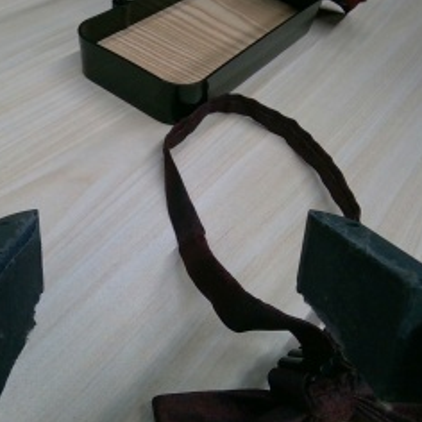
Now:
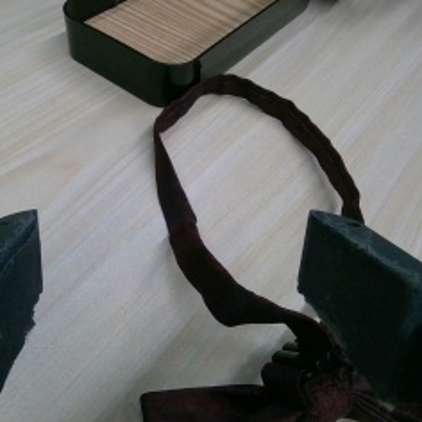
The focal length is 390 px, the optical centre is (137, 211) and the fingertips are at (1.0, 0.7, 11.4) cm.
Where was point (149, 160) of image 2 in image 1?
[159, 175]
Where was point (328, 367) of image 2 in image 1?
[331, 372]
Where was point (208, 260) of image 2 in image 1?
[217, 269]
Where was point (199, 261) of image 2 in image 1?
[208, 271]
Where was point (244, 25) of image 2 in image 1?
[249, 48]
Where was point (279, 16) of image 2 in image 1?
[282, 39]
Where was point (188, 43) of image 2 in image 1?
[197, 64]
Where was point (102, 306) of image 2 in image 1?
[115, 313]
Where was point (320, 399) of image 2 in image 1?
[324, 403]
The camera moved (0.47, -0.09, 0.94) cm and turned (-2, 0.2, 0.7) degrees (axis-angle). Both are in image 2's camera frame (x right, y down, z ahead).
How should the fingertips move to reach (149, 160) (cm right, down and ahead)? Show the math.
Same point in image 1: (159, 175)
Lens distortion: small
With the camera's turn undone = (159, 175) rotated by (2, -0.2, -0.7) degrees = (157, 161)
Shift in x = 157 − 149 = 8 px, too small to triangulate
Depth by eye ≈ 21.0 cm
Right of the camera = (x − centre x) × depth ÷ focal length = (149 − 137) × 21.0 ÷ 390 = 0.6 cm
Down from the camera = (y − centre y) × depth ÷ focal length = (160 − 211) × 21.0 ÷ 390 = -2.7 cm
Offset = (right, down, depth) − fingertips = (0.6, -2.7, 21.0) − (1.0, 0.7, 11.4) = (-0.4, -3.4, 9.6) cm
Would the fingertips close on that exact spot? no
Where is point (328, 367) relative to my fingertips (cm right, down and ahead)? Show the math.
Same point in image 1: (331, 372)
Lens distortion: small
With the camera's turn undone = (331, 372) rotated by (2, -0.2, -0.7) degrees = (329, 354)
Shift in y = 354 − 367 = -13 px
Pixels from centre = 354 − 211 = 143 px
Depth = (focal length × move down − pixels from centre × move ahead) ÷ shift = (390 × (-0.09) − 143 × 0.94) ÷ (-13) = (-35.1 − 134.42) ÷ (-13) = -169.52 ÷ (-13) = 13.0 cm
Right of the camera = (x − centre x) × depth ÷ focal length = (328 − 137) × 13.0 ÷ 390 = 6.4 cm
Down from the camera = (y − centre y) × depth ÷ focal length = (367 − 211) × 13.0 ÷ 390 = 5.2 cm
Offset = (right, down, depth) − fingertips = (6.4, 5.2, 13.0) − (1.0, 0.7, 11.4) = (5.4, 4.5, 1.6) cm
Would the fingertips close on that exact spot? no
